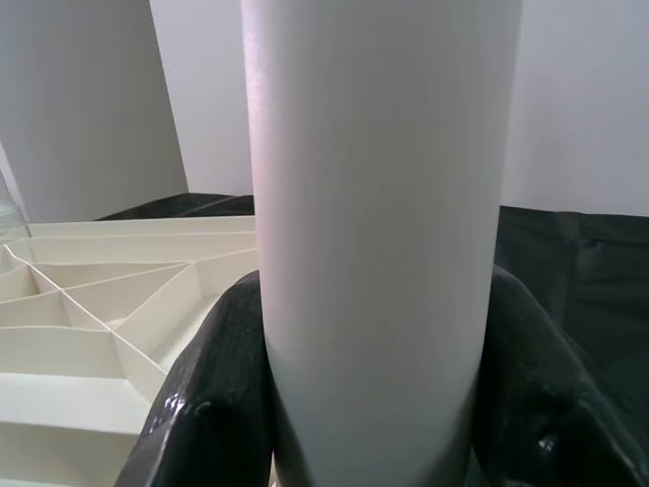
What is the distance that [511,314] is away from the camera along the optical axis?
0.205 ft

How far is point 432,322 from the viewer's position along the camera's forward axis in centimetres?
5.5

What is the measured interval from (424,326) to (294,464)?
0.105ft

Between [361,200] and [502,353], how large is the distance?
0.030 metres

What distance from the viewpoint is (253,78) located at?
0.195 feet

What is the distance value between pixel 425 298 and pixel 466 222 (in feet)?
0.038

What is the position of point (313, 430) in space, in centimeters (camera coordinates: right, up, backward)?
(-0.2, -2.8, -6.1)

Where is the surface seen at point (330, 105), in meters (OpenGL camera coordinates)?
(0.001, 0.017, -0.052)

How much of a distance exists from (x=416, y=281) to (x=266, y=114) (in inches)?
1.22

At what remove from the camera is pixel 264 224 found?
2.41 inches

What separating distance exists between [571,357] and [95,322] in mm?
303

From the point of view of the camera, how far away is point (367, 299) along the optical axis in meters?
0.054

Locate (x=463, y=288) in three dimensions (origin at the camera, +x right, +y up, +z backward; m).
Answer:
(0.019, -0.007, -0.056)

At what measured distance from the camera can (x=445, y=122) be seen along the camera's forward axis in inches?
2.06

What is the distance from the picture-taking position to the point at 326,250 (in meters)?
0.055

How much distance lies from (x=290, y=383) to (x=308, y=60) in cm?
4.5

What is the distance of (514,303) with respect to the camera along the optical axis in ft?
0.211

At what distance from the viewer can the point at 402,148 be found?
5.2cm
